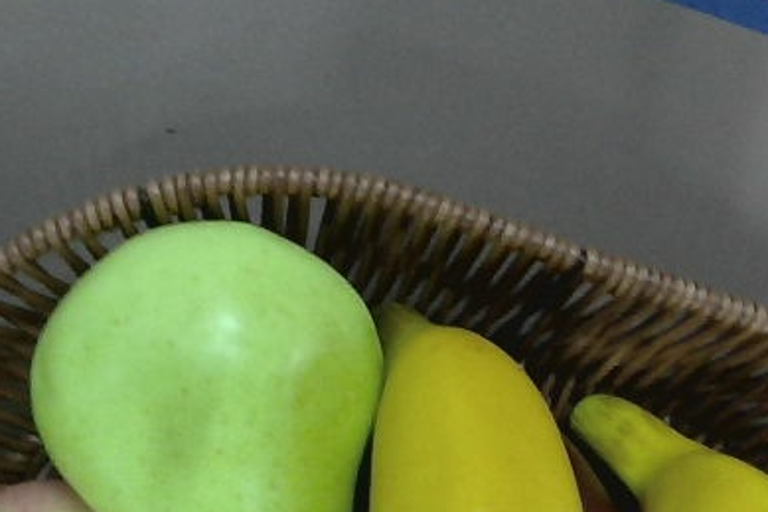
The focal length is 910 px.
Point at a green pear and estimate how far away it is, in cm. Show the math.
Location: (210, 364)
Edges: (36, 417), (372, 417)
Apparent size = 372 - 36 = 336 px
True size ~ 6.7 cm
Distance = focal length * true size / apparent size = 910 * 6.7 / 336 = 18.1 cm
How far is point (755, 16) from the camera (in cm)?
26.1
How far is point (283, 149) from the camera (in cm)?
25.2
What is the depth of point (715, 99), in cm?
26.0
